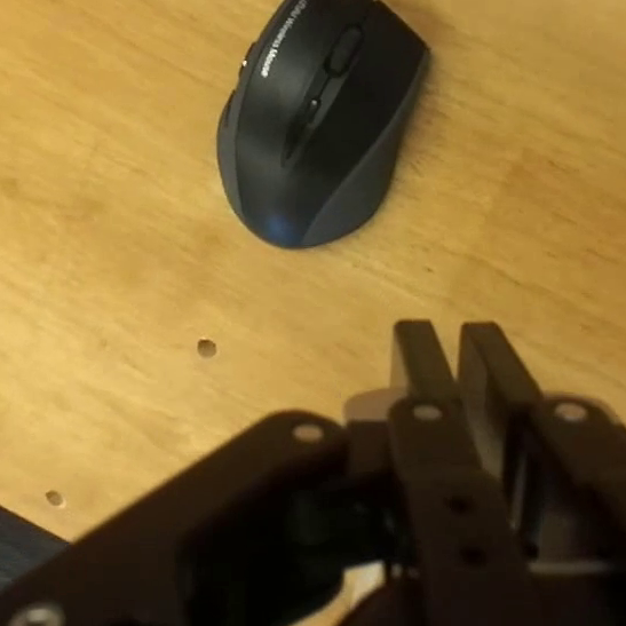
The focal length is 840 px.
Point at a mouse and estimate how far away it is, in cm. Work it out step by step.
Pixel: (334, 65)
Opposite edges: (234, 89), (400, 144)
Size in pixels = sqrt((400 - 234)**2 + (144 - 89)**2) = 175 px
Physical size ~ 6.7 cm
Depth = focal length * physical size / size in pixels = 840 * 6.7 / 175 = 32.2 cm
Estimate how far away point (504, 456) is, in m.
0.14
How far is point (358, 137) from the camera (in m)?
0.32
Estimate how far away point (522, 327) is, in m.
0.35
